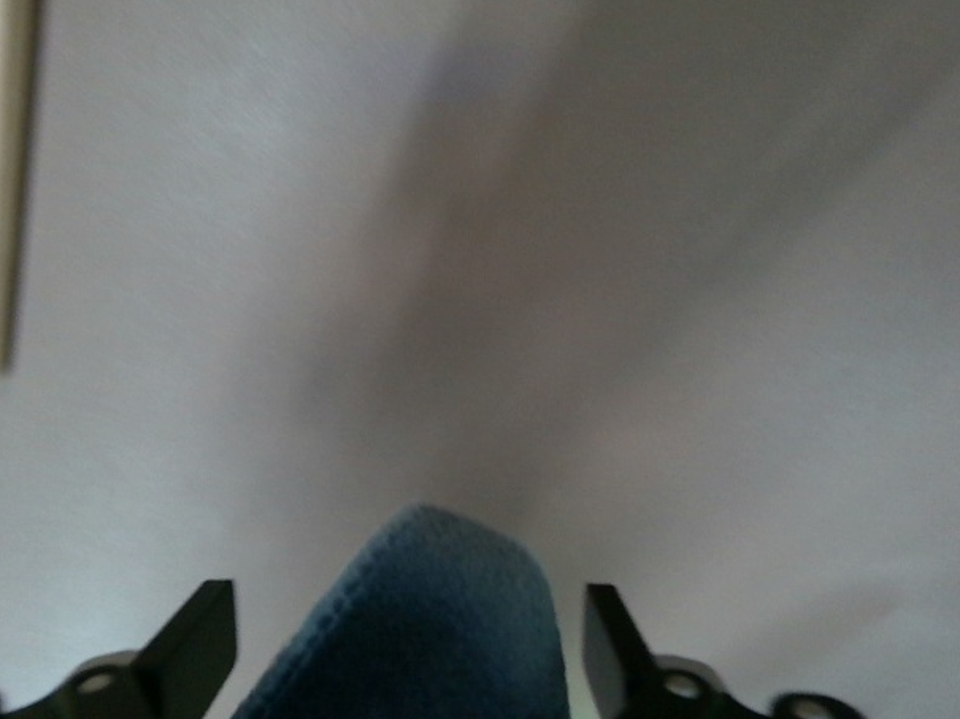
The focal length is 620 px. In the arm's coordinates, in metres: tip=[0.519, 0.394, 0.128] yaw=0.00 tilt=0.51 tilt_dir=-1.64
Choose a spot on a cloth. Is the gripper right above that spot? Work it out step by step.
Cloth: at (429, 653)
Where the gripper would land: (415, 597)
Offset right in the image: about 0.005 m
Offset up in the image: about -0.001 m
Image right, in the arm's axes = (cos(yaw), sin(yaw)) = (cos(0.00), sin(0.00)) = (1.000, 0.000)
Image up, in the arm's axes = (-sin(yaw), cos(yaw)) = (0.000, 1.000)
Move = offset right * image right + offset up * image up = 0.005 * (1.000, 0.000) + (-0.001) * (0.000, 1.000) = (0.005, -0.001) m
Target = tip + move = (0.519, 0.394) + (0.005, -0.001) = (0.524, 0.393) m
Distance to move = sqrt(0.005^2 + (-0.001)^2) = 0.005 m
Lined up (within 0.02 m)? 0.005 < 0.02, so yes
